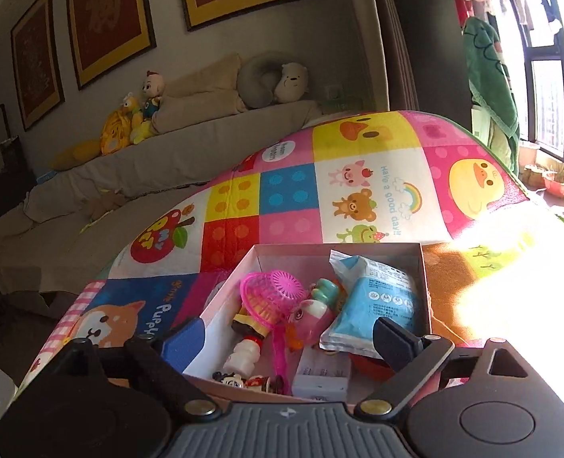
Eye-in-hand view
Q1. How far off is point (148,182) from whoever took this picture?
A1. 1.40 m.

Q2. Can you estimate how far point (461,248) is from point (138,179)?
A2. 1.48 m.

Q3. Point to the grey sofa, then give the depth in m. Not visible? Then just say 'unknown'.
A3. (124,187), 1.46 m

